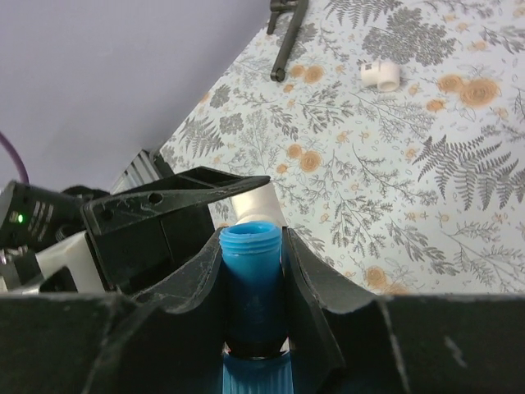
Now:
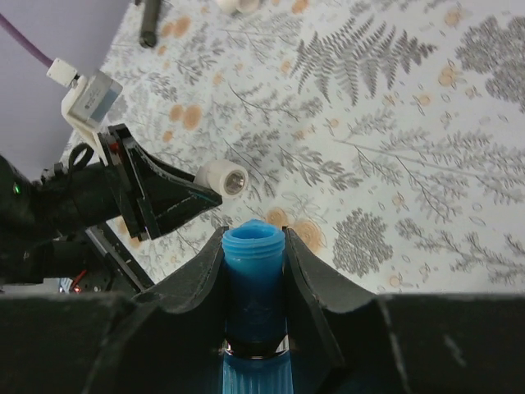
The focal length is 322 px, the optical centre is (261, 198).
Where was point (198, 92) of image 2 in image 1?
[320, 141]
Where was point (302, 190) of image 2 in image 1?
[404, 261]
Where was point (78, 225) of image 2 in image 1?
moved
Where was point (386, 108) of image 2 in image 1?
[494, 223]
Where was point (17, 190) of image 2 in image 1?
moved
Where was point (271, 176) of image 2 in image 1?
[378, 240]
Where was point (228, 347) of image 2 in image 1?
moved
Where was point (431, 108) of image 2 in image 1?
out of view
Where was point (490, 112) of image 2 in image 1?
out of view
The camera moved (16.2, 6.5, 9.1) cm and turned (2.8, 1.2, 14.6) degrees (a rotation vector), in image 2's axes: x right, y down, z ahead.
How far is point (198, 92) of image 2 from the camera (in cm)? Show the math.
Same point in image 1: (320, 141)
Lens distortion: small
Corrected for the turn = (320, 141) rotated by (-2.8, -1.2, -14.6) degrees = (299, 145)
Parallax in x = 299 - 198 = 101 px
Pixels from centre = 299 - 261 = 38 px
Depth = (focal length * move right - pixels from centre * move ahead) / parallax = (322 * 16.2 - 38 * 9.1) / 101 = (5216.4 - 345.8) / 101 = 4870.6 / 101 = 48.2 cm
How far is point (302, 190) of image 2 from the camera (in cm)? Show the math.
Same point in image 1: (404, 261)
Lens distortion: small
Corrected for the turn = (404, 261) rotated by (-2.8, -1.2, -14.6) degrees = (410, 239)
Parallax in x = 410 - 302 = 108 px
Pixels from centre = 410 - 261 = 149 px
Depth = (focal length * move right - pixels from centre * move ahead) / parallax = (322 * 16.2 - 149 * 9.1) / 108 = (5216.4 - 1355.9) / 108 = 3860.5 / 108 = 35.7 cm
